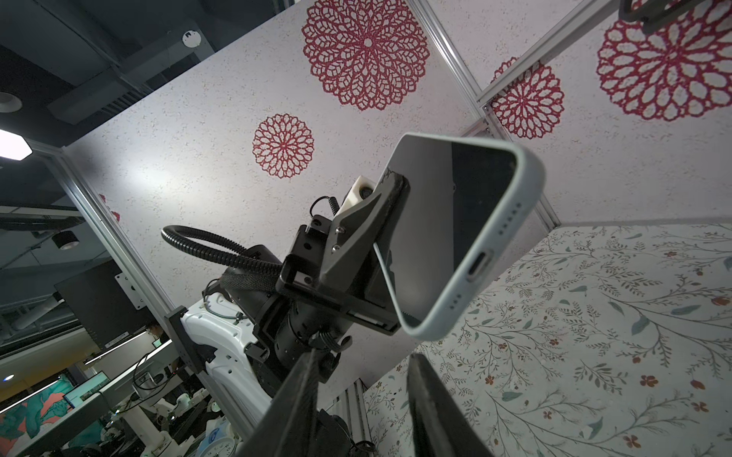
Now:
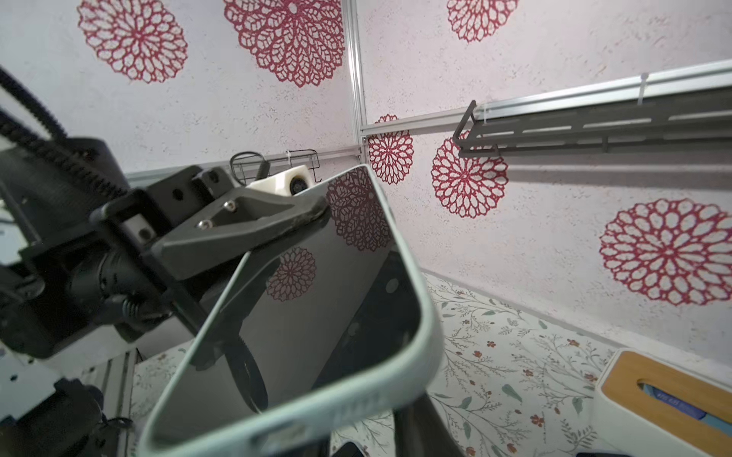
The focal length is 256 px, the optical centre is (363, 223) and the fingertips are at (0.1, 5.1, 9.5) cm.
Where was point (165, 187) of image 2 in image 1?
[298, 246]
